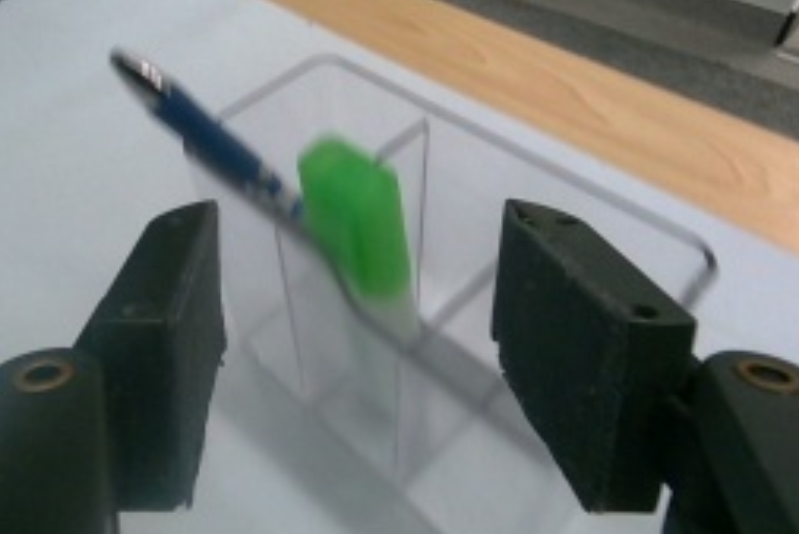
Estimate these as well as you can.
Question: how wide would u say the bright green cap is
Answer: Approximately 2.3cm.

Question: Can u tell how long the bright green cap is
Answer: Approximately 3.8cm.

Question: which one is more distant the bright green cap or the pen near (x=213, y=146)
Answer: The pen.

Question: How far off is the organiser from whoever took this picture?
Answer: Approximately 17.6cm.

